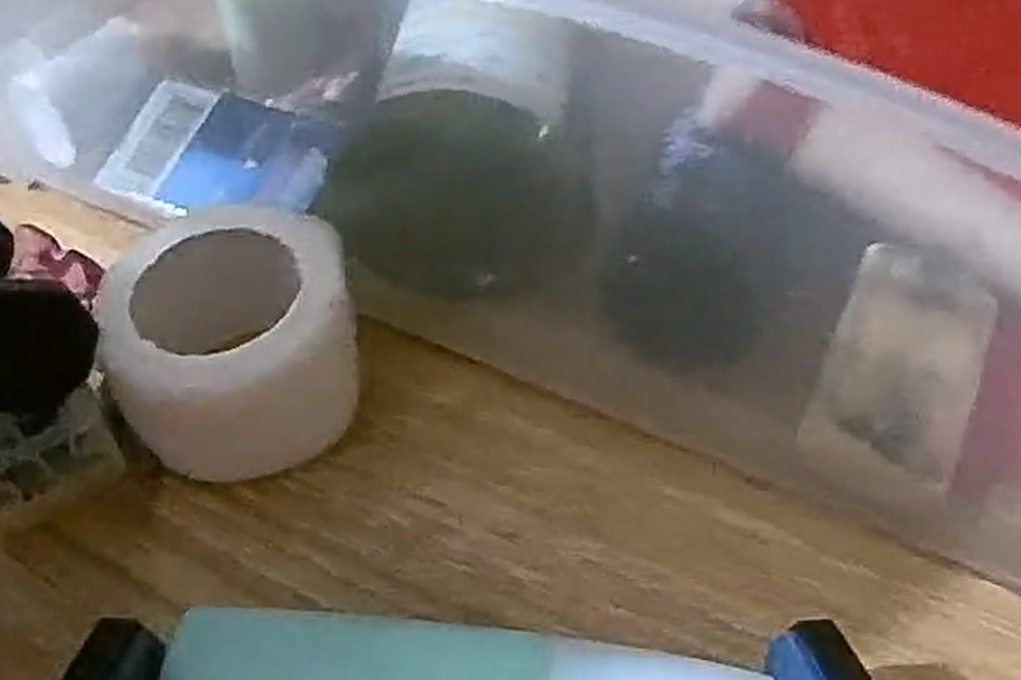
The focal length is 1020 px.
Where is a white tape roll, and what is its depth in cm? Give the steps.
Location: (243, 274)
Edge pixels: (102, 370), (355, 318)
Size in pixels = sqrt((355 - 102)^2 + (370 - 318)^2) = 258 px
Actual size: about 3.7 cm
Depth = focal length * actual size / size in pixels = 1020 * 3.7 / 258 = 14.6 cm
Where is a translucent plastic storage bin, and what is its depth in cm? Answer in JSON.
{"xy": [124, 43], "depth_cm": 14.5}
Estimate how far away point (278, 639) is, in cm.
11.3
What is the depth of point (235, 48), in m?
0.133
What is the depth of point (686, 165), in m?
0.110
